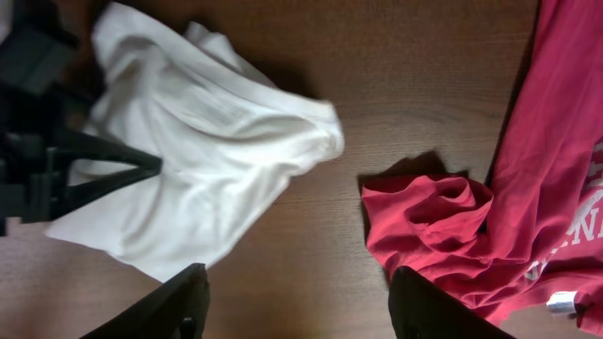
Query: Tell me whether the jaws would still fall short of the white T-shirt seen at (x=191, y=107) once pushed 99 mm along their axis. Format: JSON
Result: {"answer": true}
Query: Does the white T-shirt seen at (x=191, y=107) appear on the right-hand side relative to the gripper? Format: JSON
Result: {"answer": false}
